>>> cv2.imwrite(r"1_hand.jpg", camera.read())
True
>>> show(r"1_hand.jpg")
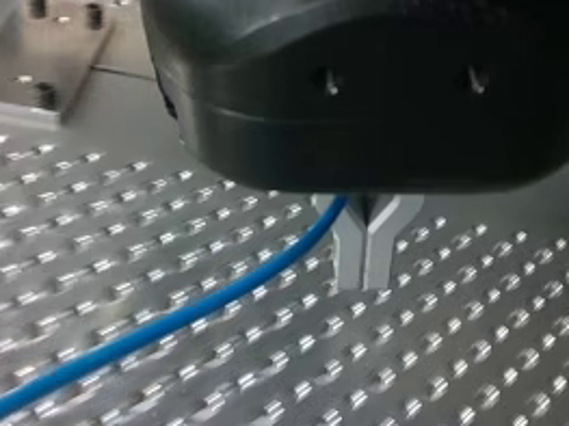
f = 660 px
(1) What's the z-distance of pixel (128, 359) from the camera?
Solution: 224 millimetres from the camera.
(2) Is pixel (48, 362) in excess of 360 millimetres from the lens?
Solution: No.
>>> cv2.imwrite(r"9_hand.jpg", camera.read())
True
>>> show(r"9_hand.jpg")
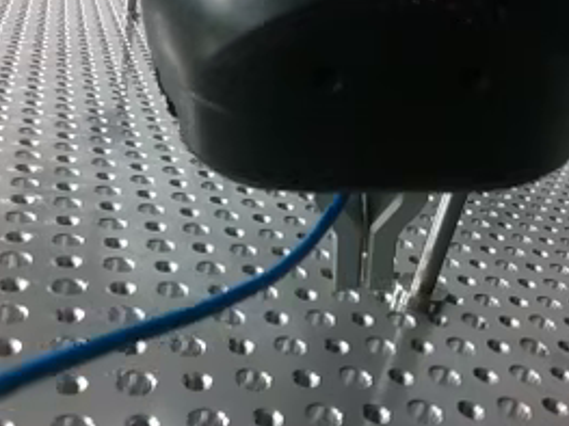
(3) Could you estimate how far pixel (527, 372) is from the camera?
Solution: Roughly 194 millimetres.
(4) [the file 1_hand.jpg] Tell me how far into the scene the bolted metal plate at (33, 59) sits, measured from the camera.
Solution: 333 millimetres, roughly.
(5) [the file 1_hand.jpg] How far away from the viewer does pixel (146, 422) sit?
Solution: I'd estimate 209 millimetres.
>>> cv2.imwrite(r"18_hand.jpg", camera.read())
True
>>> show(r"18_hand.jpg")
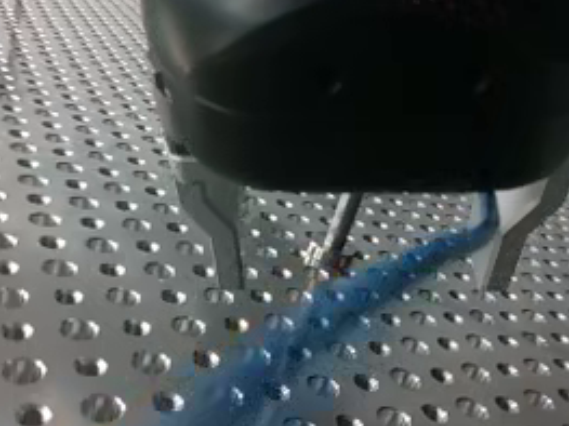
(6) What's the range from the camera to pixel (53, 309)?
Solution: 167 millimetres from the camera.
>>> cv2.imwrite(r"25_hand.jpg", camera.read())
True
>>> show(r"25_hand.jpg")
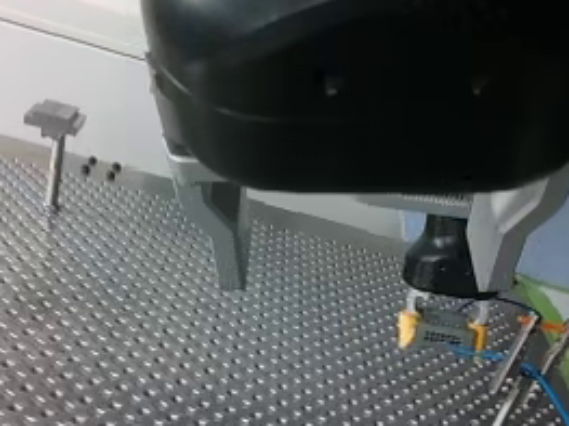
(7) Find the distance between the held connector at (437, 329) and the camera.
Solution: About 483 millimetres from the camera.
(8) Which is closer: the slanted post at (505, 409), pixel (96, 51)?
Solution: The slanted post at (505, 409) is closest.
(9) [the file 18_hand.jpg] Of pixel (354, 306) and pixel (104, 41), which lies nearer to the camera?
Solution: It looks like pixel (354, 306) is nearer.
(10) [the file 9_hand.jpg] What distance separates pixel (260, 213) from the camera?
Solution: It's about 261 millimetres away.
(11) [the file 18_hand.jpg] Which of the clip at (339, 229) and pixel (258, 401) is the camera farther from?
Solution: The clip at (339, 229), by depth.
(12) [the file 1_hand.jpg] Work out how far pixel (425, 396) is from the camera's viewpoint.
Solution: It's about 233 millimetres away.
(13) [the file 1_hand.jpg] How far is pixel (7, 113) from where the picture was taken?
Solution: I'd say 305 millimetres.
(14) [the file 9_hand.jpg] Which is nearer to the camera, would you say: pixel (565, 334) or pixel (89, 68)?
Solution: Looks like pixel (565, 334).
